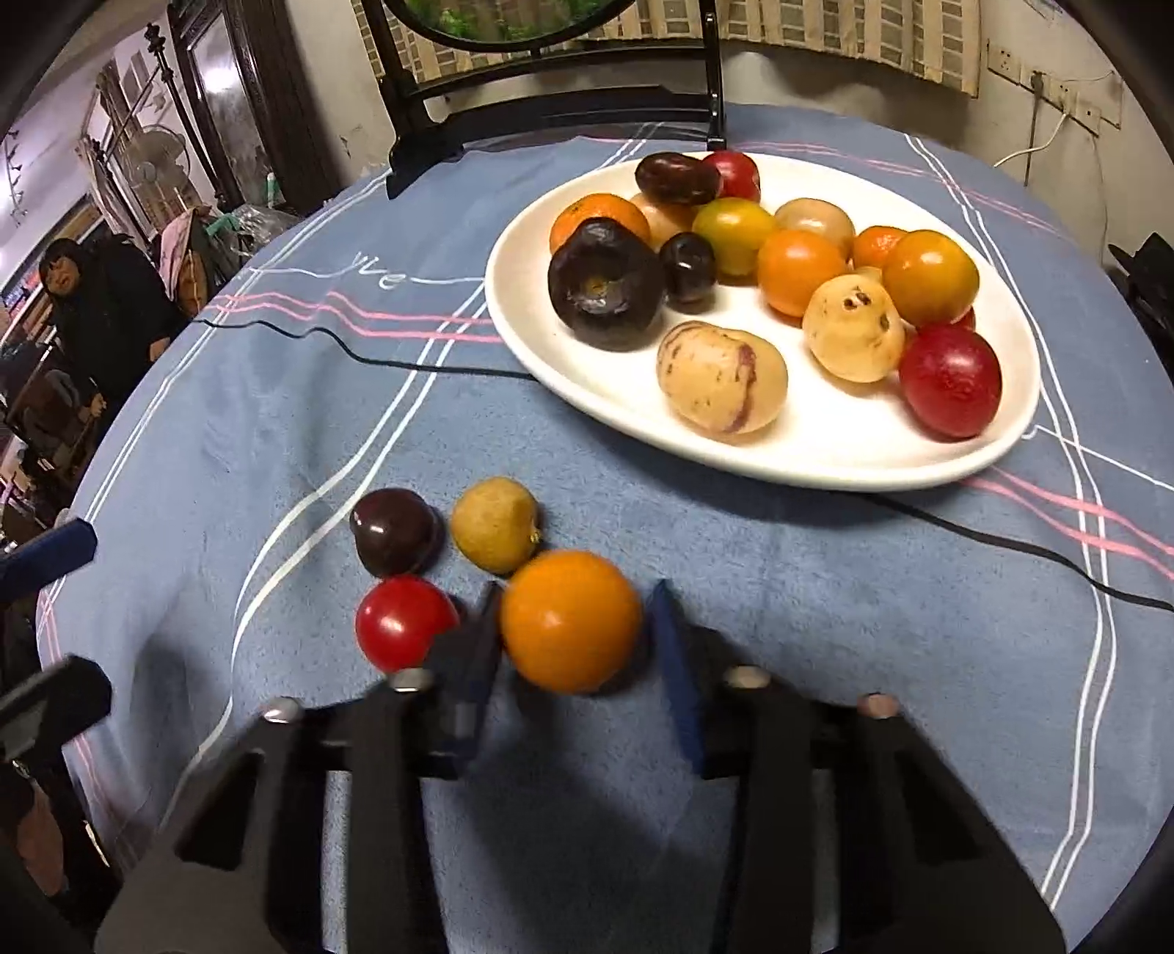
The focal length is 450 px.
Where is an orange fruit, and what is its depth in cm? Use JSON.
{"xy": [569, 607], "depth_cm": 9.8}
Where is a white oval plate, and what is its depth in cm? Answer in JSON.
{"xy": [833, 435], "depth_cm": 13.7}
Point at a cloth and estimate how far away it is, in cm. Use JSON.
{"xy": [218, 597], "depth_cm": 14.6}
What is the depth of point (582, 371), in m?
0.16
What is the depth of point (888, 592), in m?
0.11
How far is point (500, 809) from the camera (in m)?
0.10
